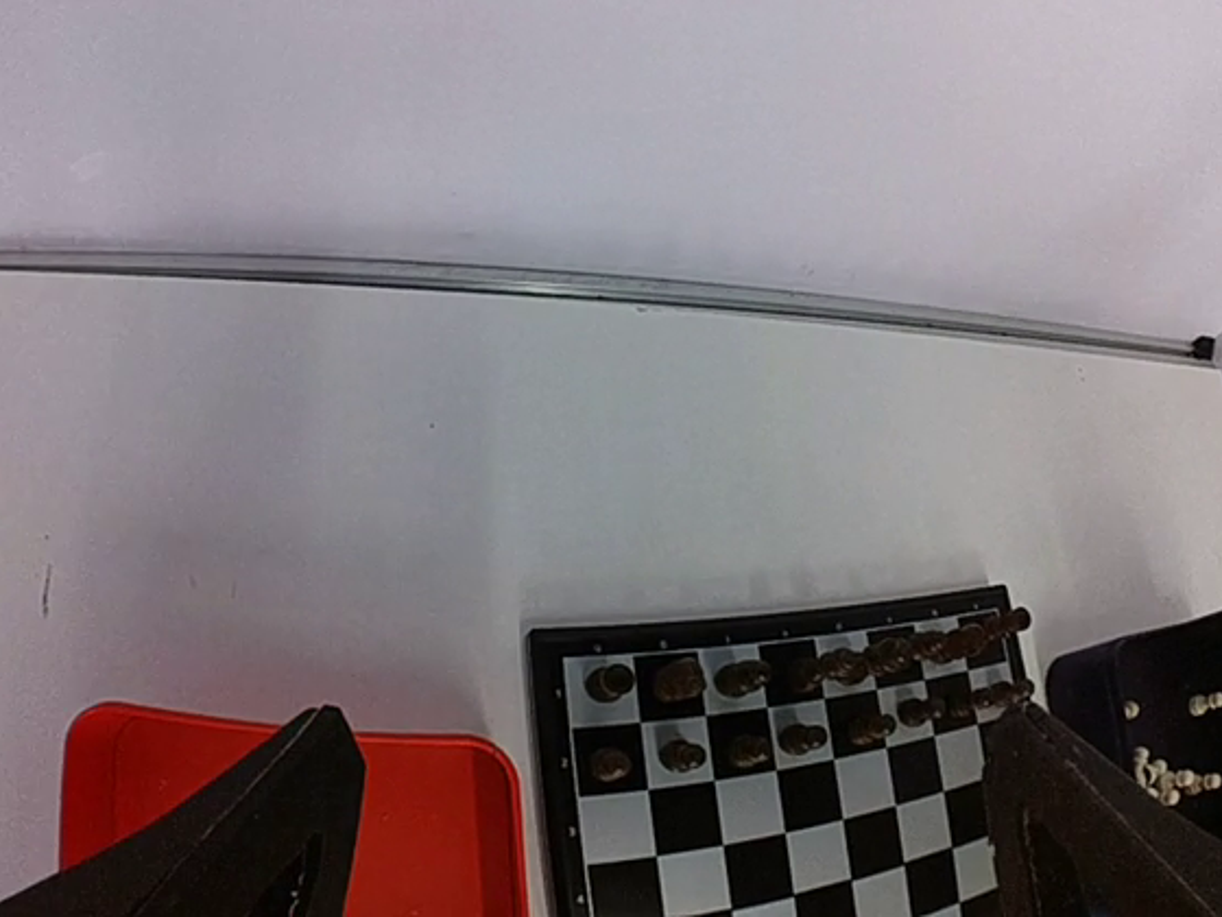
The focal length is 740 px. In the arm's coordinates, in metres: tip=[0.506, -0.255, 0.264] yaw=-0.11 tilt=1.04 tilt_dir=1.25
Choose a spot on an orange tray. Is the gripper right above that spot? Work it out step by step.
Orange tray: pixel (441, 802)
Where the gripper would land: (483, 779)
Offset right in the image ≈ -0.018 m
Offset up in the image ≈ -0.013 m
Image right, in the arm's axes = (cos(yaw), sin(yaw)) = (cos(-0.11), sin(-0.11)) = (0.994, -0.110)
Image up, in the arm's axes = (-sin(yaw), cos(yaw)) = (0.110, 0.994)
Move = offset right · image right + offset up · image up = -0.018 · (0.994, -0.110) + (-0.013) · (0.110, 0.994) = (-0.019, -0.011) m
Target = tip + move = (0.506, -0.255) + (-0.019, -0.011) = (0.487, -0.266) m
Length of the move = √((-0.019)² + (-0.011)²) = 0.022 m
Lined up (within 0.02 m)? 0.022 ≥ 0.02, so no
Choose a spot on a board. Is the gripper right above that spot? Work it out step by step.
Board: pixel (834, 830)
Where the gripper would land: (483, 779)
Offset right in the image ≈ 0.166 m
Offset up in the image ≈ -0.025 m
Image right, in the arm's axes = (cos(yaw), sin(yaw)) = (cos(-0.11), sin(-0.11)) = (0.994, -0.110)
Image up, in the arm's axes = (-sin(yaw), cos(yaw)) = (0.110, 0.994)
Move = offset right · image right + offset up · image up = 0.166 · (0.994, -0.110) + (-0.025) · (0.110, 0.994) = (0.162, -0.043) m
Target = tip + move = (0.506, -0.255) + (0.162, -0.043) = (0.668, -0.298) m
Length of the move = √(0.162² + (-0.043)²) = 0.168 m
Lined up (within 0.02 m)? 0.168 ≥ 0.02, so no
